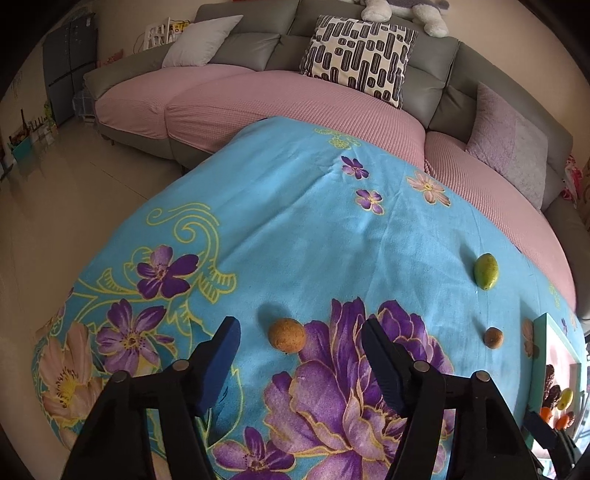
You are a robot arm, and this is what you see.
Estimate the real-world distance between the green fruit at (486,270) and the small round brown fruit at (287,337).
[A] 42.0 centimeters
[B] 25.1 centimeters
[B]
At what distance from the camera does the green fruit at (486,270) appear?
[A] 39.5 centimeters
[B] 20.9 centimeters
[B]
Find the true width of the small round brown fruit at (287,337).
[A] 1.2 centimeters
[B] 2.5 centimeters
[B]
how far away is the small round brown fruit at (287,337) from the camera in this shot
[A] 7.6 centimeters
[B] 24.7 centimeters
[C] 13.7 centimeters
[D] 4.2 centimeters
[C]
